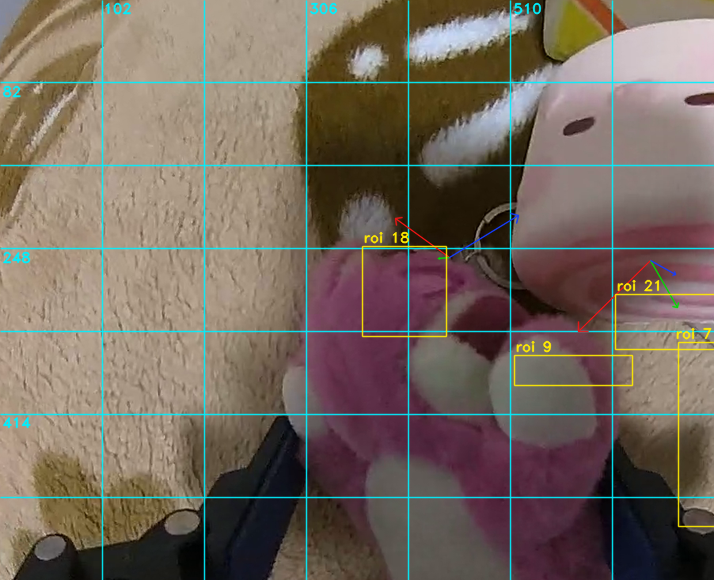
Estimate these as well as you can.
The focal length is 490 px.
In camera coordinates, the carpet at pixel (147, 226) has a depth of 14.9 cm.
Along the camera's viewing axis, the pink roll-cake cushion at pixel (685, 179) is 6.1 cm out.
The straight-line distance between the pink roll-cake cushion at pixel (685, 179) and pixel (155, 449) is 15.0 cm.
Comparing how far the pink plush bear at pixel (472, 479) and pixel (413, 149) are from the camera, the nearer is the pink plush bear at pixel (472, 479).
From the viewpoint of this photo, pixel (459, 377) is 7.9 cm away.
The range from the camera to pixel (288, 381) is 11.6 cm.
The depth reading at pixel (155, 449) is 13.6 cm.
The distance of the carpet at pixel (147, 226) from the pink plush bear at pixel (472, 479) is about 12.5 cm.
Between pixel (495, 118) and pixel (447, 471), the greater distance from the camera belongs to pixel (495, 118).
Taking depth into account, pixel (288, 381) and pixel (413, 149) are 7.1 cm apart.
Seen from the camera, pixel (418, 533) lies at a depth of 8.6 cm.
